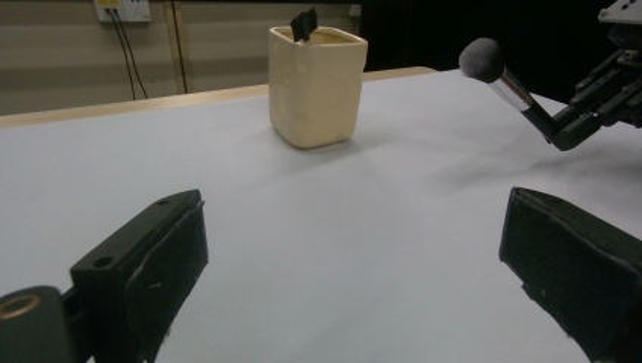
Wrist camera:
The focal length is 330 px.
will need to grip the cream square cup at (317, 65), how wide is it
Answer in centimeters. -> 9.8 cm.
